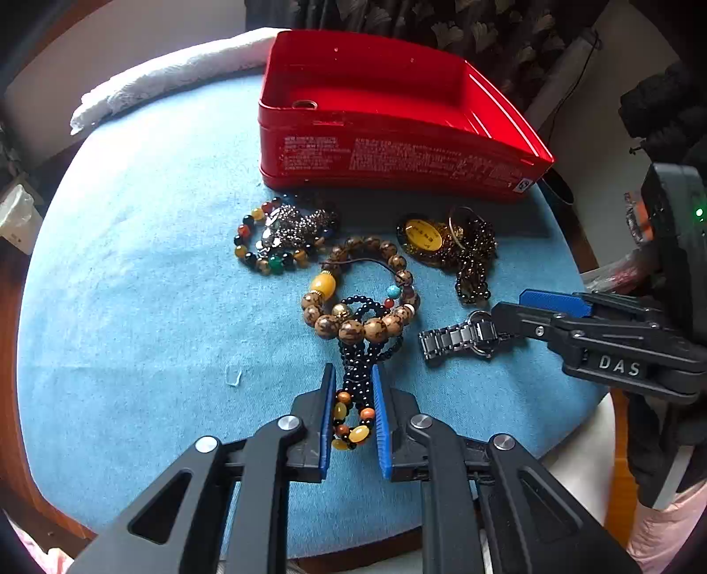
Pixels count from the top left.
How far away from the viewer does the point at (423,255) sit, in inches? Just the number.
7.0
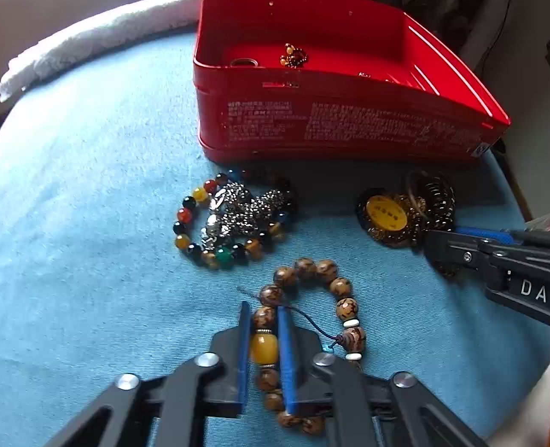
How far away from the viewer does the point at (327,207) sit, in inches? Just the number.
6.1
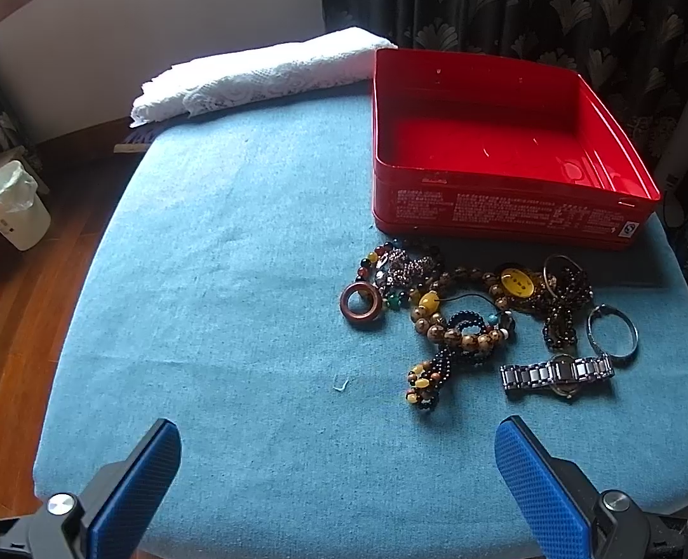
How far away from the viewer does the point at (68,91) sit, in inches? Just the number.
41.6
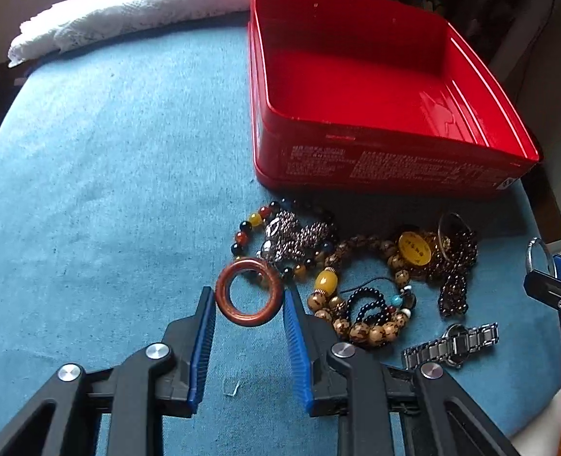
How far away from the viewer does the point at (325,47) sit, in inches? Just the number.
11.5
